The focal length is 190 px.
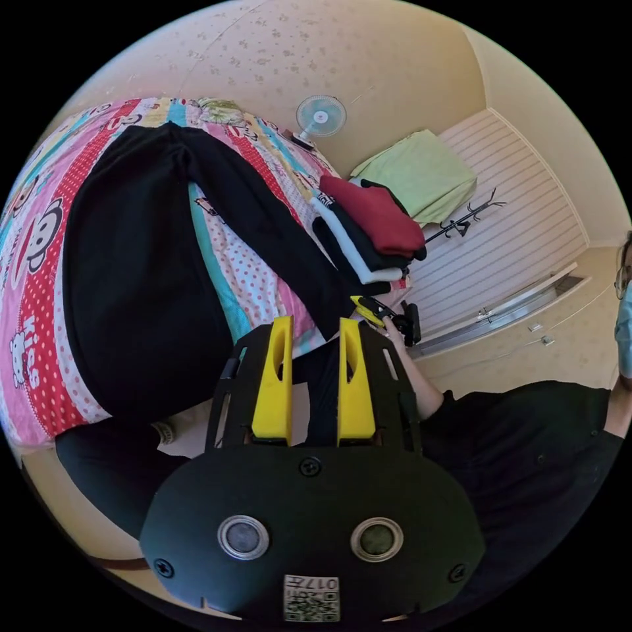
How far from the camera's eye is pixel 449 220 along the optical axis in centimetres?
138.7

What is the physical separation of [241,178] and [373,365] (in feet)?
1.546

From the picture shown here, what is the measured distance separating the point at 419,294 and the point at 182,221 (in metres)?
2.121

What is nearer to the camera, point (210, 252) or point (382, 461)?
point (382, 461)

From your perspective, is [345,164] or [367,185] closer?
[367,185]

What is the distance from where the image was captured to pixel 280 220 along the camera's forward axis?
374 mm

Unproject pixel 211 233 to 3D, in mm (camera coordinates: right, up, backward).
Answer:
(-192, 160, -280)

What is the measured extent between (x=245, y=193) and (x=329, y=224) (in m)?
0.246

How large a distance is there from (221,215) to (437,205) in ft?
5.934

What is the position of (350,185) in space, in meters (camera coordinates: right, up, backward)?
(0.092, 0.394, -0.446)

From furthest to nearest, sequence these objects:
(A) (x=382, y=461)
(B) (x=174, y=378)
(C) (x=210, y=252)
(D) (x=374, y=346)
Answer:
(C) (x=210, y=252) → (B) (x=174, y=378) → (D) (x=374, y=346) → (A) (x=382, y=461)

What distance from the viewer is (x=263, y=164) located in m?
0.505

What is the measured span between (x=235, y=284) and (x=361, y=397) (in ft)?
0.879

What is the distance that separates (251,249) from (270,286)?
0.089 m

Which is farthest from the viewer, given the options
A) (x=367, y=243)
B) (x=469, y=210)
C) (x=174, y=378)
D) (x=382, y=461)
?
(x=469, y=210)

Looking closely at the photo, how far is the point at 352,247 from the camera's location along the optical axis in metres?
0.466

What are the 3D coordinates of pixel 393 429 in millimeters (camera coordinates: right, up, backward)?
(28, -41, -61)

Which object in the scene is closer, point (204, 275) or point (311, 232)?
point (204, 275)

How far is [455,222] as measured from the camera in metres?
1.325

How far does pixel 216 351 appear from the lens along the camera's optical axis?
0.220m

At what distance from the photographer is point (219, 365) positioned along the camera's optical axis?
22.5 centimetres

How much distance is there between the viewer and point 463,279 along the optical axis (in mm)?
1515

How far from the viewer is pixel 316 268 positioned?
0.381m
